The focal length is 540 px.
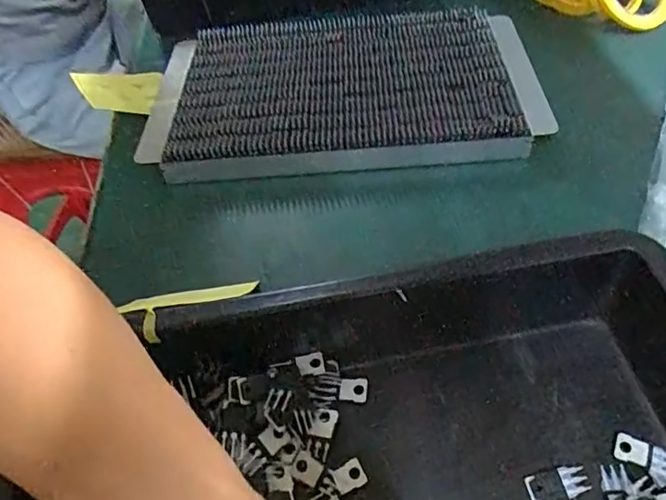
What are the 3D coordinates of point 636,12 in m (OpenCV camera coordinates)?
(0.373, -0.292, 0.636)

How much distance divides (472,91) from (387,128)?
9.7cm

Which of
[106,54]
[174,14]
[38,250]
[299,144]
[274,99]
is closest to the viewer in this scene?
[38,250]

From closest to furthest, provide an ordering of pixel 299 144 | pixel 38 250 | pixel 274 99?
1. pixel 38 250
2. pixel 299 144
3. pixel 274 99

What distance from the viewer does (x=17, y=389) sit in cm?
23.2

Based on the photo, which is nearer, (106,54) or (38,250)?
(38,250)

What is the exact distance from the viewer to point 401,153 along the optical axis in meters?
0.48

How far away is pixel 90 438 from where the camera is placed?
0.22 meters

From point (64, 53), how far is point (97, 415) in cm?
81.3

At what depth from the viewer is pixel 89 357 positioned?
254 millimetres

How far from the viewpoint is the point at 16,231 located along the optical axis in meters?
0.28

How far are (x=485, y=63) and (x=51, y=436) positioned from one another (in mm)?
492

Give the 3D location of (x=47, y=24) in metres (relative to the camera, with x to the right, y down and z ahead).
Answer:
(-0.425, -0.338, 0.840)

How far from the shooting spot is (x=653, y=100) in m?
0.52

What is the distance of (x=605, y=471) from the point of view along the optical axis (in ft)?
0.96

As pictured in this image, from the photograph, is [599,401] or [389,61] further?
[389,61]

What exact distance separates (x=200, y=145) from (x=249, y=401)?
255mm

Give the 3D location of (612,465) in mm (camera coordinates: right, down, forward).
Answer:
(159, 122, 294)

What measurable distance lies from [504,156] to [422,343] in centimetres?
22.2

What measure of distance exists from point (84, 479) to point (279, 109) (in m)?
0.37

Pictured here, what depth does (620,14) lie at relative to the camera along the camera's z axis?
2.068 feet

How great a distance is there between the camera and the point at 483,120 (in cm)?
48.0
